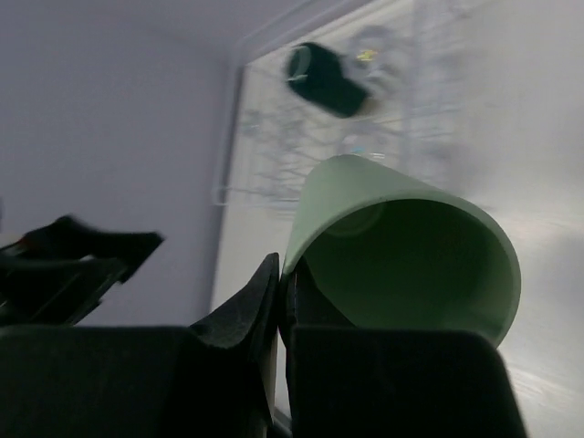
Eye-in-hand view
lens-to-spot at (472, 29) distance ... 422 millimeters.
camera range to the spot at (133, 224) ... 780 millimeters.
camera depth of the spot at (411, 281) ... 177 millimeters.
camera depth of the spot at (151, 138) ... 798 millimeters.
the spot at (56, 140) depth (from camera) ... 681 millimeters.
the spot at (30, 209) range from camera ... 658 millimeters.
